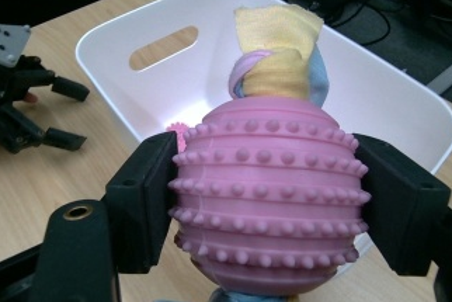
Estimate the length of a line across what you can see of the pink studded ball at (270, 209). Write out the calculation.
True size: about 4.8 cm
Endpoints: (270, 97), (270, 294)
Size in the image = 294 - 97 = 197 px
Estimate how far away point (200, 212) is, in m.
0.071
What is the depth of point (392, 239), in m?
0.074
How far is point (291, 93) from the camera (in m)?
0.089
